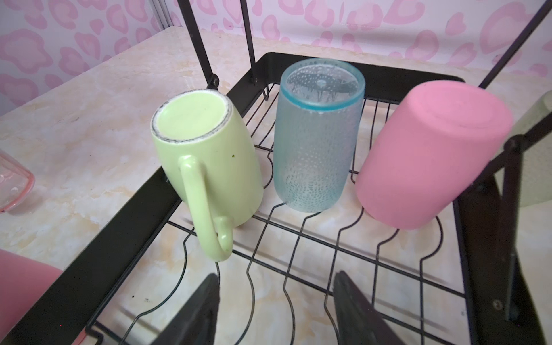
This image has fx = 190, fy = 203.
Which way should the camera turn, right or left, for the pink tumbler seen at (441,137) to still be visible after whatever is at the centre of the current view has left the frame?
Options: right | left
right
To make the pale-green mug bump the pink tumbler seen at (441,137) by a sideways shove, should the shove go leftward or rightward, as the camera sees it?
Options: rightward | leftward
rightward
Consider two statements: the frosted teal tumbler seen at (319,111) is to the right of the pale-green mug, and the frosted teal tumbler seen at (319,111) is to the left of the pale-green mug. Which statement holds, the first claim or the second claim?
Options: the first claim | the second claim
the first claim
